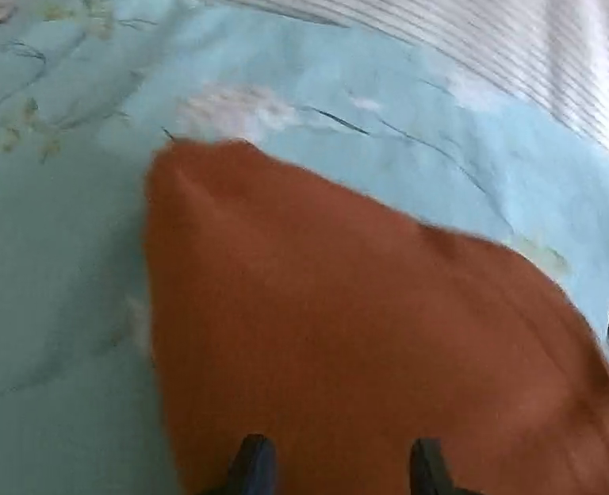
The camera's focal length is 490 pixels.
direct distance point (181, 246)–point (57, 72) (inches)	8
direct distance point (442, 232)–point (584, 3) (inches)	14
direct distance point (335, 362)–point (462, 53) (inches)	15
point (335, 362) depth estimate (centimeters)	17
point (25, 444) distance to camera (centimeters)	15
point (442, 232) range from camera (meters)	0.26
